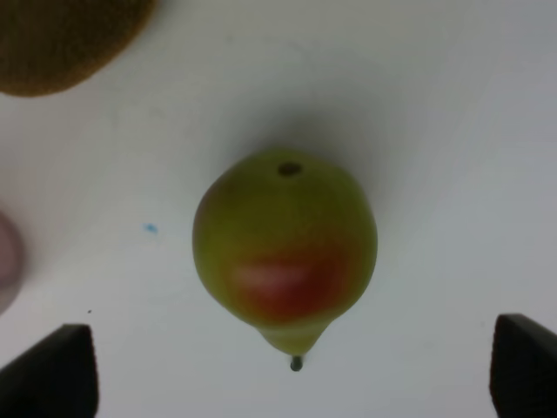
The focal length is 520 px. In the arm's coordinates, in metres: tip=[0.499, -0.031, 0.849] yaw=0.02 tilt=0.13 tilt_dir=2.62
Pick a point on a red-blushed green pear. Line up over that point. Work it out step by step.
Red-blushed green pear: at (285, 248)
Going straight down, the gripper lands at: (309, 256)
Error right in the picture ~ -0.008 m
Error up in the picture ~ 0.002 m
Picture right, in the arm's axes = (cos(yaw), sin(yaw)) = (cos(0.02), sin(0.02)) = (1.000, 0.020)
Picture up, in the arm's axes = (-sin(yaw), cos(yaw)) = (-0.020, 1.000)
Move = error right * picture right + error up * picture up = -0.008 * (1.000, 0.020) + 0.002 * (-0.020, 1.000) = (-0.008, 0.002) m
New position = tip + move = (0.499, -0.031) + (-0.008, 0.002) = (0.491, -0.029) m
Distance to move = sqrt((-0.008)**2 + 0.002**2) = 0.008 m
Lined up to begin with (within 0.02 m)? 0.008 < 0.02, so yes
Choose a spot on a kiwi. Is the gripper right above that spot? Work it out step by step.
Kiwi: at (61, 39)
Going straight down, the gripper lands at: (309, 256)
Error right in the picture ~ -0.083 m
Error up in the picture ~ 0.066 m
Picture right, in the arm's axes = (cos(yaw), sin(yaw)) = (cos(0.02), sin(0.02)) = (1.000, 0.020)
Picture up, in the arm's axes = (-sin(yaw), cos(yaw)) = (-0.020, 1.000)
Move = error right * picture right + error up * picture up = -0.083 * (1.000, 0.020) + 0.066 * (-0.020, 1.000) = (-0.084, 0.064) m
New position = tip + move = (0.499, -0.031) + (-0.084, 0.064) = (0.415, 0.033) m
Distance to move = sqrt((-0.084)**2 + 0.064**2) = 0.106 m
Lined up (within 0.02 m)? 0.106 >= 0.02, so no
